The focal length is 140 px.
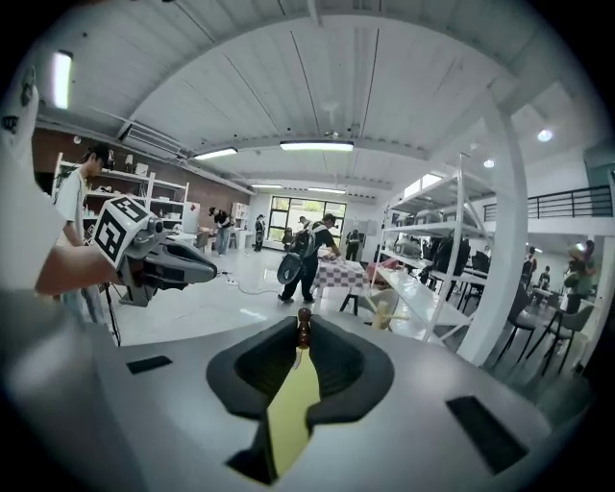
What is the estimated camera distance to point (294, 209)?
4796 millimetres

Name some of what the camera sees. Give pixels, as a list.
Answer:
- spoon (304, 327)

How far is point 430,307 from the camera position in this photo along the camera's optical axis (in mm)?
1211

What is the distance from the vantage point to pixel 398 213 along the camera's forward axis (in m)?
5.163

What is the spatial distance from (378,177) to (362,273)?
306.4cm

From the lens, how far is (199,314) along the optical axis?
1477mm

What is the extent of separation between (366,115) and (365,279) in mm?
2223

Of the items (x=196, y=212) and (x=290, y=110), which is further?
(x=196, y=212)

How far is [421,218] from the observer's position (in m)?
1.605

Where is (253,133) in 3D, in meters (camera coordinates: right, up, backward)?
(-1.010, 2.108, -2.302)

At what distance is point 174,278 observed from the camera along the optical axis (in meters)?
0.176

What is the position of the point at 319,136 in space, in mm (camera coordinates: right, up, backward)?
(241, 1900, -2255)

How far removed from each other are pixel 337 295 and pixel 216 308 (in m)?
2.167

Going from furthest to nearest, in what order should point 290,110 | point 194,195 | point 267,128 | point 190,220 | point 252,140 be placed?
point 194,195, point 190,220, point 252,140, point 267,128, point 290,110

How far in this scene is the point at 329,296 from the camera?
2.728 m

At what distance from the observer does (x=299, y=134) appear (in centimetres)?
228.5

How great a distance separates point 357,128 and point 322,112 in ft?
2.022

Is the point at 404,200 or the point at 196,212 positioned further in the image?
the point at 196,212
